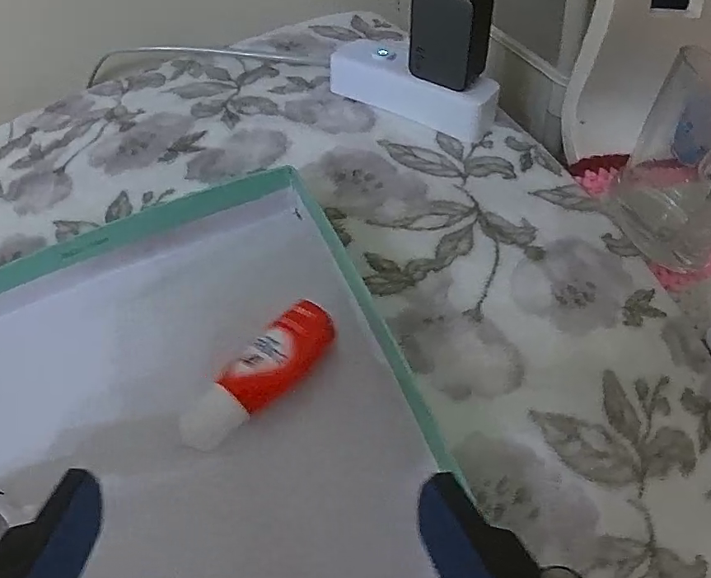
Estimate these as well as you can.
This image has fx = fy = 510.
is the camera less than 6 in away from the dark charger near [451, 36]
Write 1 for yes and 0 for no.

0

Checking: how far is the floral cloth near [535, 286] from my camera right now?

9.8 in

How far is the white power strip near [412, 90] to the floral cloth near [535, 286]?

6.2 in

